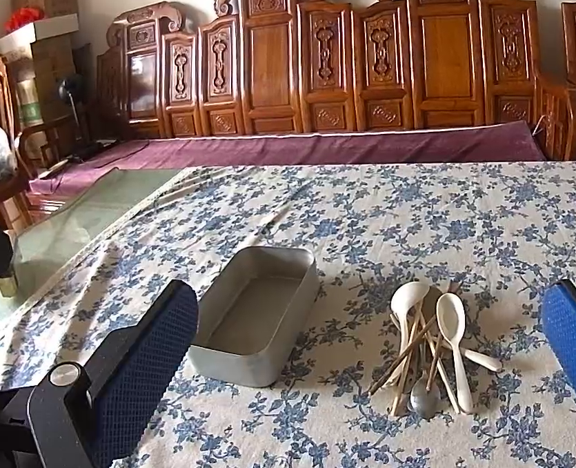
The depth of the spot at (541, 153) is 1.08 metres.
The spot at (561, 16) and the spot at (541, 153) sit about 0.61 metres from each other.
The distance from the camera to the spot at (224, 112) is 1.79 metres.
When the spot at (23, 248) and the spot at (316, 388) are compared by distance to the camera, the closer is the spot at (316, 388).
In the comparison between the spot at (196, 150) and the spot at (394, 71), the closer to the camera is the spot at (394, 71).
